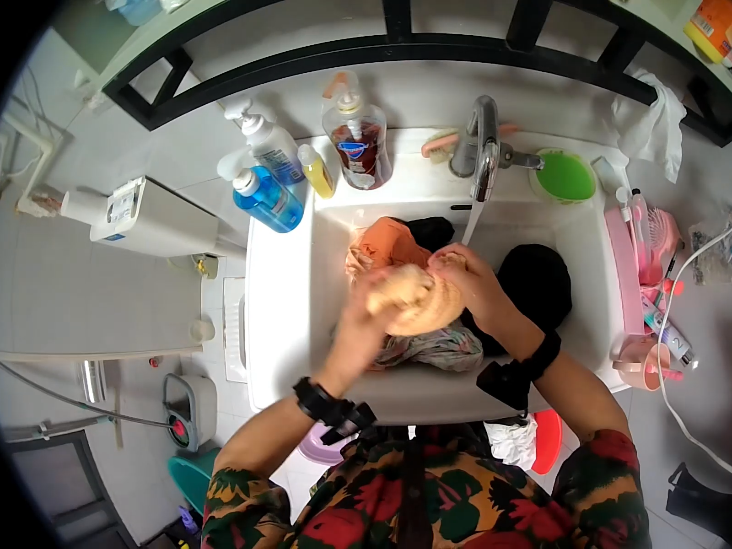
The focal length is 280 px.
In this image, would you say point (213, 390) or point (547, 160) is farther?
point (213, 390)

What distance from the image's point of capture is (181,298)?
4.476 feet

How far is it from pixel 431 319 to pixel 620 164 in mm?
559

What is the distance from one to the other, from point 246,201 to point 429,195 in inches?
11.90

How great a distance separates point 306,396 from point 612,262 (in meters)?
0.552

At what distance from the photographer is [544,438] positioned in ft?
2.322

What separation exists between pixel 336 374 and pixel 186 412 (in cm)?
132.1

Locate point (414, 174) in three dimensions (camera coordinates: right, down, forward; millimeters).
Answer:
(81, -176, 466)

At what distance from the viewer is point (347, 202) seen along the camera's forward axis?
47.3cm

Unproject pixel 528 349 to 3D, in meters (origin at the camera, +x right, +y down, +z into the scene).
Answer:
(0.172, 0.082, 0.257)

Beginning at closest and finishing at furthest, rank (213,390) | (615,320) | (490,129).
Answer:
(490,129), (615,320), (213,390)

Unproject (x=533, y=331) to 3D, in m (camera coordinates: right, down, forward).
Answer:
(0.178, 0.062, 0.258)

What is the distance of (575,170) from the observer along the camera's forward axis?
395mm

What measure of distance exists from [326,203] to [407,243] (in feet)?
0.526

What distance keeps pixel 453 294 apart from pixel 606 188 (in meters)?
0.424

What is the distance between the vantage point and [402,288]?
1.031ft

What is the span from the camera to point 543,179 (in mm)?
416

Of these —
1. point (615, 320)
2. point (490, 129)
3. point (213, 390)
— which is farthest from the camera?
point (213, 390)

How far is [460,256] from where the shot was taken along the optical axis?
30.9cm

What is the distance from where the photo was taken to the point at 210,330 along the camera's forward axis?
4.451 feet

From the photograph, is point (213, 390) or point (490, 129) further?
point (213, 390)

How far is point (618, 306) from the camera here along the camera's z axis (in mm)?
360

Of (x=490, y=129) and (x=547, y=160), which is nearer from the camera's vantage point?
(x=490, y=129)
